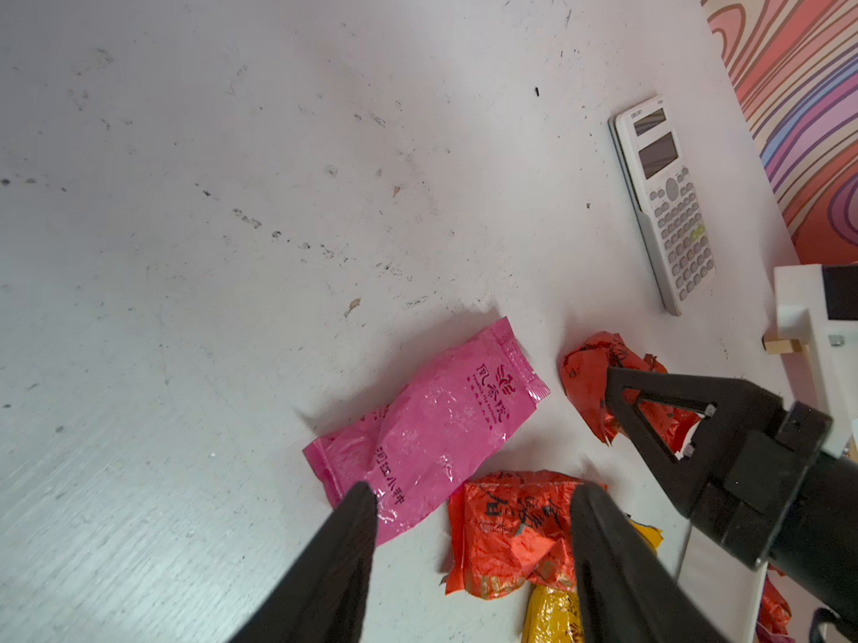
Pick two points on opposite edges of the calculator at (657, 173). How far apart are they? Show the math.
Physical span ≈ 16.5 cm
Edge pixels: (636, 105), (695, 296)
Span in pixels = sqrt((695 - 636)^2 + (296 - 105)^2) = 200 px
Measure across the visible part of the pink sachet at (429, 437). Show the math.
Physical span ≈ 12.0 cm
Edge pixels: (332, 505), (531, 368)
Span in pixels = sqrt((531 - 332)^2 + (505 - 368)^2) = 242 px
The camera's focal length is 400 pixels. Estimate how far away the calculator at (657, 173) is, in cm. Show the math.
Depth = focal length * physical span / span in pixels = 400 * 16.5 / 200 = 33.0 cm
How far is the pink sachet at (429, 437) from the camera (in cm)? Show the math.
Depth = focal length * physical span / span in pixels = 400 * 12.0 / 242 = 19.8 cm
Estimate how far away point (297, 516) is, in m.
0.184
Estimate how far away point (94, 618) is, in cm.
14.5
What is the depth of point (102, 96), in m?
0.153
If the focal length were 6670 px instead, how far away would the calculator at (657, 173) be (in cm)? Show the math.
Depth = focal length * physical span / span in pixels = 6670 * 16.5 / 200 = 550.3 cm
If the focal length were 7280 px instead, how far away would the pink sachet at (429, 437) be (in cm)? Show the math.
Depth = focal length * physical span / span in pixels = 7280 * 12.0 / 242 = 361.0 cm
